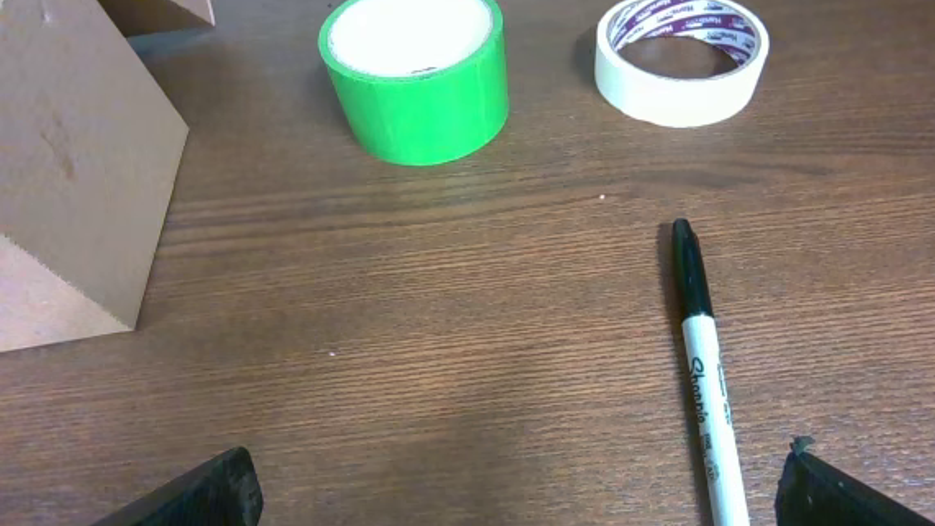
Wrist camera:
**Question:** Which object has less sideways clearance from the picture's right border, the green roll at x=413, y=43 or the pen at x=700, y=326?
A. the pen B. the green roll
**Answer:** A

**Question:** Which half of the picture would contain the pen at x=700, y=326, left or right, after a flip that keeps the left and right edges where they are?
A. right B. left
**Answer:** A

